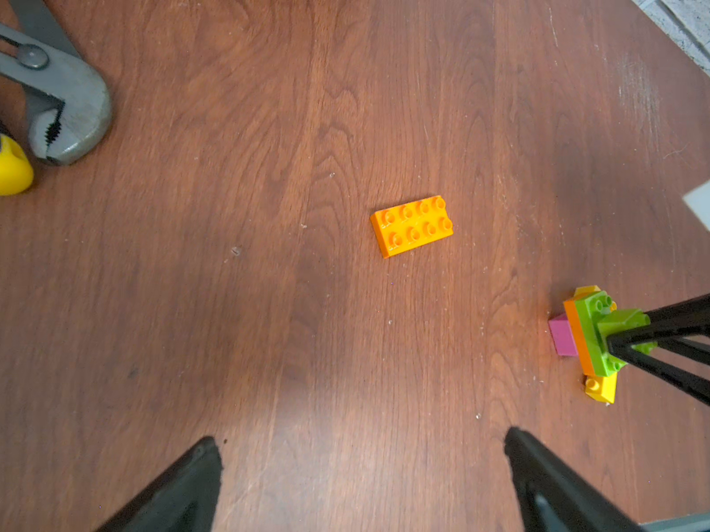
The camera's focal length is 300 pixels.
In terms of depth, which comes first from the camera: pixel 704,266 or the small lime green brick at 623,324? the small lime green brick at 623,324
Find the distance between the long lime green brick at 593,309 and the camera. Report lengths in centimetres. roughly 25.9 cm
Could you figure out which of pixel 101,123 and the pink brick at 563,339 is farther away? the pink brick at 563,339
Compute the depth of pixel 130,465 in camera coordinates. Report lengths in centimetres. roughly 15.1 cm
For my depth test, please say which of pixel 436,191 and pixel 111,143 is the farther object. pixel 436,191
